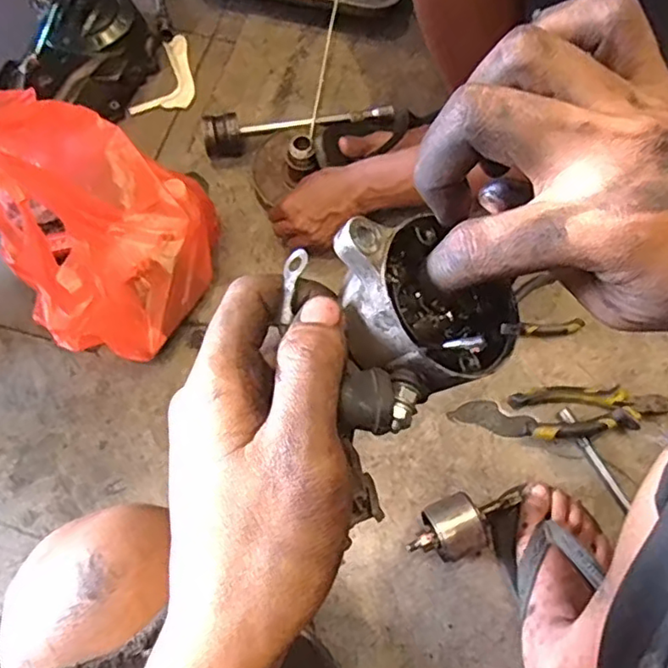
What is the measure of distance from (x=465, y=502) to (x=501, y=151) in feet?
1.714

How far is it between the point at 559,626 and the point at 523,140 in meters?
0.523

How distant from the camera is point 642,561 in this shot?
0.368 metres

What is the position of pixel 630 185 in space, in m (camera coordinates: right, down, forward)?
(0.083, -0.042, 0.170)

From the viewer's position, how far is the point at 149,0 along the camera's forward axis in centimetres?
98.2

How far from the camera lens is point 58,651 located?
0.831ft

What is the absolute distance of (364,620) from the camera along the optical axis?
0.652 metres

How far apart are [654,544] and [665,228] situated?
0.259 m

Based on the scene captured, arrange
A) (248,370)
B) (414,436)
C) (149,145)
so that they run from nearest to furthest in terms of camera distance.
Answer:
(248,370) < (414,436) < (149,145)

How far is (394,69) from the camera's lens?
0.910m

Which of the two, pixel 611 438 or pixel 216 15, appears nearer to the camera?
pixel 611 438

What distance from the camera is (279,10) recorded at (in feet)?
3.164

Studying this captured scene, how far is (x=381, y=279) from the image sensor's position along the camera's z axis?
0.669ft

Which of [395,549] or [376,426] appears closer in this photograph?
[376,426]

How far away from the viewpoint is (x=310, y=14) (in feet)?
3.127

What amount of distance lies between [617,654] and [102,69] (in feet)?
3.052

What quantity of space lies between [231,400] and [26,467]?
62.5 cm

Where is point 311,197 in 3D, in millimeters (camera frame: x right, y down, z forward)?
(-26, -159, 709)

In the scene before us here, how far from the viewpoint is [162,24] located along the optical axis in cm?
96.6

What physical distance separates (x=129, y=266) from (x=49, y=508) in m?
0.289

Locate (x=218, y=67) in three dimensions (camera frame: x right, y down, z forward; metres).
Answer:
(-0.177, -0.407, 0.933)

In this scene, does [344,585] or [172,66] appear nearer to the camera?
[344,585]

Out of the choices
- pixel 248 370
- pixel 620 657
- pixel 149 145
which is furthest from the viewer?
pixel 149 145
